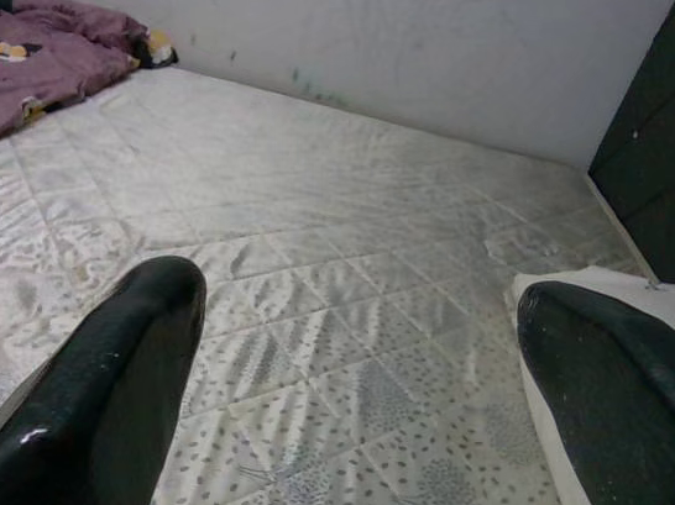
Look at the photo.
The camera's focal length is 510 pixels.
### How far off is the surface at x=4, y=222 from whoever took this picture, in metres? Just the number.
0.698

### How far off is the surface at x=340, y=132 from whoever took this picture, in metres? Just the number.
1.250

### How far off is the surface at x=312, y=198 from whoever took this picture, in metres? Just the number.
0.934

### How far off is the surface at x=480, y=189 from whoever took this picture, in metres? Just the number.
1.128

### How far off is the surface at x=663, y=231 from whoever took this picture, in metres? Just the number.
0.952

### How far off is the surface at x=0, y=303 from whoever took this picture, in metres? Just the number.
0.574

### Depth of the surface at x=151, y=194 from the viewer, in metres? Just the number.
0.830

